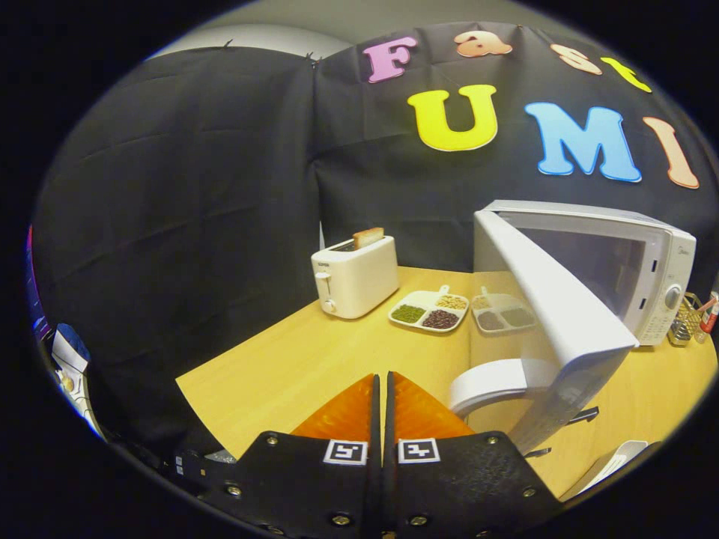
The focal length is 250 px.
Can you tell me which is farther away, the wooden table at <289, 367> or the white divided tray at <429, 309>?
Answer:
the white divided tray
Who's closer to the camera, the white toaster at <353, 281> or pixel <310, 389>?
Answer:
pixel <310, 389>
Please compare pixel <298, 294> and pixel <347, 298> and say which is nearer to the camera.
Answer:
pixel <347, 298>
What is the distance between the camera and pixel <524, 192>? Give it in centimeters. Round it.
Answer:
approximately 56 cm
What is the distance between the camera and pixel <269, 409>? Give it in centimeters. Round it.
Answer:
approximately 28 cm
Compared with pixel <264, 416>, is pixel <311, 109> farther from the camera? True or false?
Answer:
true
Work out how far the wooden table at <289, 367> is from the white divided tray at <429, 309>. Give it in centimeters. Round it.
Answer:
approximately 31 cm
